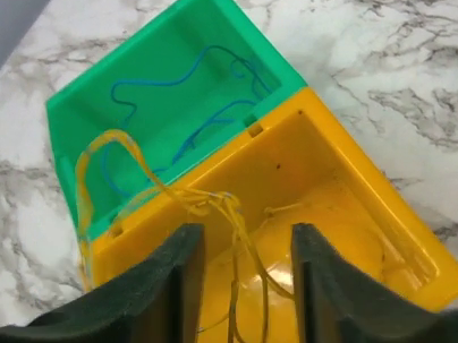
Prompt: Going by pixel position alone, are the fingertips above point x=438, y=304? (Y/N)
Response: Y.

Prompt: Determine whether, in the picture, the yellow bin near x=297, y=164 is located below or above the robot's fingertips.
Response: The yellow bin near x=297, y=164 appears above the robot's fingertips in the picture.

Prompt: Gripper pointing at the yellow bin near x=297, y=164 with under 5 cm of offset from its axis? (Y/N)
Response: N.

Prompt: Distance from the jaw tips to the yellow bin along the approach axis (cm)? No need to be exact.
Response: The forward distance from the fingertips along the gripper's pointing direction to the yellow bin is 9 cm.

